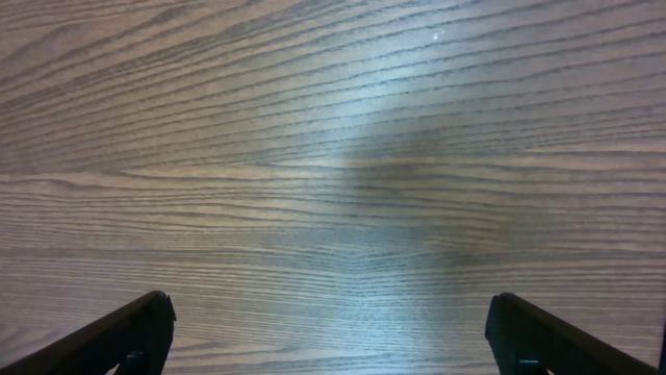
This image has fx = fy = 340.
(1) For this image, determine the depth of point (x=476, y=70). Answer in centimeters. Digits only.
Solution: 22
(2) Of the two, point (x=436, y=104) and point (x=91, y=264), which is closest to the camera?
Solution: point (x=436, y=104)
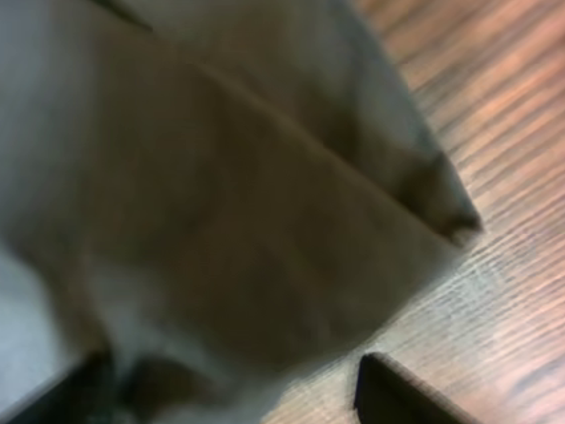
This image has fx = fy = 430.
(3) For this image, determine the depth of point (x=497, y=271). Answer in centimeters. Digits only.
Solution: 12
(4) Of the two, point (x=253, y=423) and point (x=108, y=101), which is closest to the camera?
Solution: point (x=108, y=101)
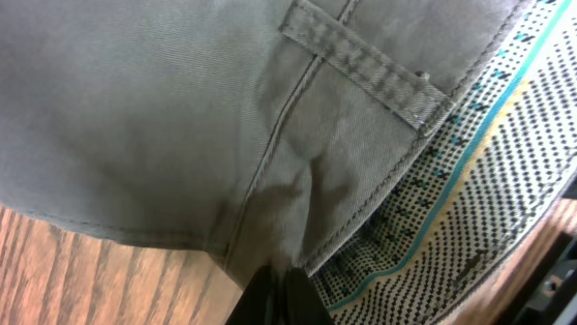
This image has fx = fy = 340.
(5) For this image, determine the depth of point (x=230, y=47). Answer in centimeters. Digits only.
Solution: 11
